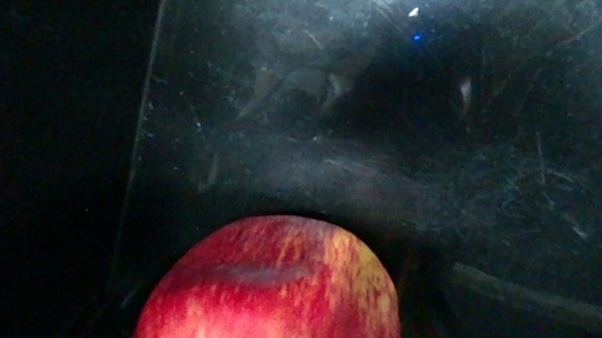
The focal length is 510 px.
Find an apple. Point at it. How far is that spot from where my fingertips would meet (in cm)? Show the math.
Where the fingertips would meet: at (270, 302), depth ≈ 16.4 cm
Apple: at (270, 321), depth ≈ 10.4 cm
Forward = object depth - fingertip depth = 10.4 - 16.4 = -6.0 cm
Right of the fingertips ≈ 0.4 cm
Down from the fingertips ≈ -1.9 cm
Total distance = √(forward² + right² + down²) = √((-6.0)² + 0.4² + (-1.9)²) = 6.3 cm
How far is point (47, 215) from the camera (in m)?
0.132
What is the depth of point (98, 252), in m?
0.163
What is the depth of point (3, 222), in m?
0.117
